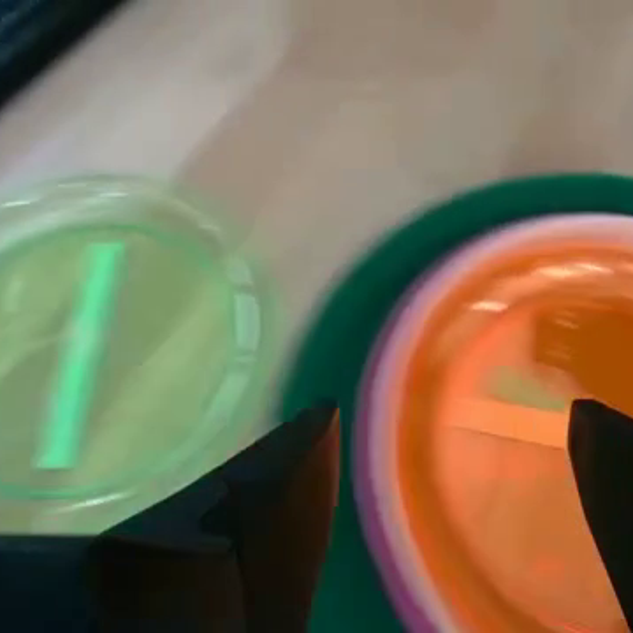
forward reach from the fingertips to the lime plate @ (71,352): 11.4 cm
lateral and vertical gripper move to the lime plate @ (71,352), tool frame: left 14.4 cm / down 3.4 cm
